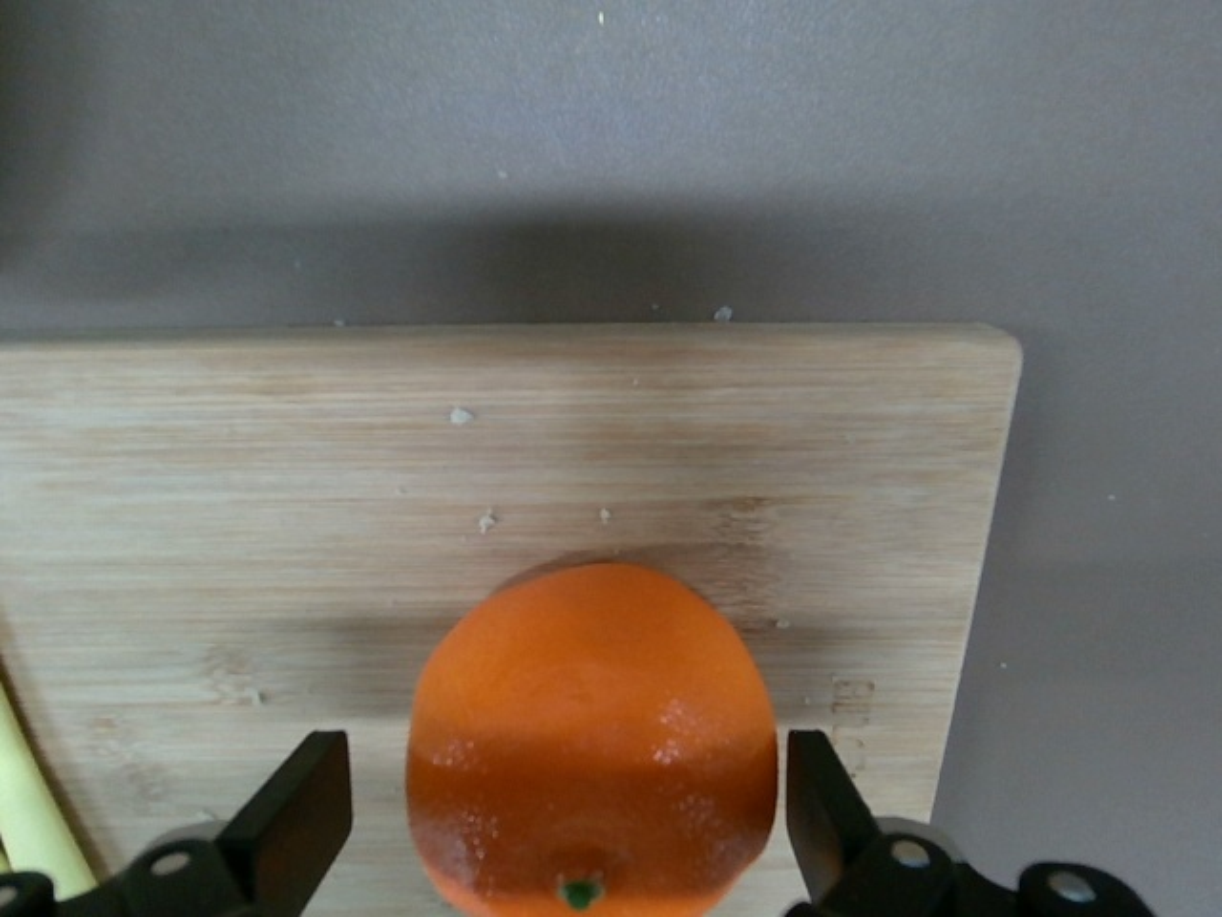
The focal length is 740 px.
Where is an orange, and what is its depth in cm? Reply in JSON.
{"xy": [592, 746], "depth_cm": 12.3}
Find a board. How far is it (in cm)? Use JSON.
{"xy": [252, 520], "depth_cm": 16.3}
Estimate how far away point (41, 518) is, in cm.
16.3
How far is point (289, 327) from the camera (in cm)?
15.9
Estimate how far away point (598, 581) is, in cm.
15.1
